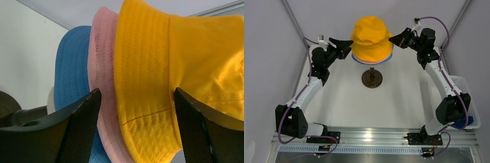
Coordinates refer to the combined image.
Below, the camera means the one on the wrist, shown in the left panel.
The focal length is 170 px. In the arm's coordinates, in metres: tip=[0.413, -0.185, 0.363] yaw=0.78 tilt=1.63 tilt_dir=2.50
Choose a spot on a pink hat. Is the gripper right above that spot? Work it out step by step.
Pink hat: pixel (102, 61)
Going straight down, the gripper lands at: (132, 92)
Gap right in the picture ≈ -0.027 m
Gap up in the picture ≈ 0.021 m
Picture right, in the arm's axes = (cos(yaw), sin(yaw)) = (cos(0.78), sin(0.78)) = (0.711, 0.703)
Picture up, in the arm's axes = (-sin(yaw), cos(yaw)) = (-0.703, 0.711)
Move = gap right × picture right + gap up × picture up = -0.027 × (0.711, 0.703) + 0.021 × (-0.703, 0.711) = (-0.034, -0.004) m
New position = tip + move = (0.413, -0.185) + (-0.034, -0.004) = (0.379, -0.189) m
Distance to move = √((-0.034)² + (-0.004)²) = 0.034 m
Lined up (within 0.02 m)? 0.034 ≥ 0.02, so no
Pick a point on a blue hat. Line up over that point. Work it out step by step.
Blue hat: pixel (72, 65)
Going straight down, the gripper lands at: (132, 92)
Gap right in the picture ≈ -0.022 m
Gap up in the picture ≈ 0.039 m
Picture right, in the arm's axes = (cos(yaw), sin(yaw)) = (cos(0.78), sin(0.78)) = (0.711, 0.703)
Picture up, in the arm's axes = (-sin(yaw), cos(yaw)) = (-0.703, 0.711)
Move = gap right × picture right + gap up × picture up = -0.022 × (0.711, 0.703) + 0.039 × (-0.703, 0.711) = (-0.043, 0.012) m
New position = tip + move = (0.413, -0.185) + (-0.043, 0.012) = (0.370, -0.173) m
Distance to move = √((-0.043)² + 0.012²) = 0.045 m
Lined up to begin with (within 0.02 m)? 0.045 ≥ 0.02, so no
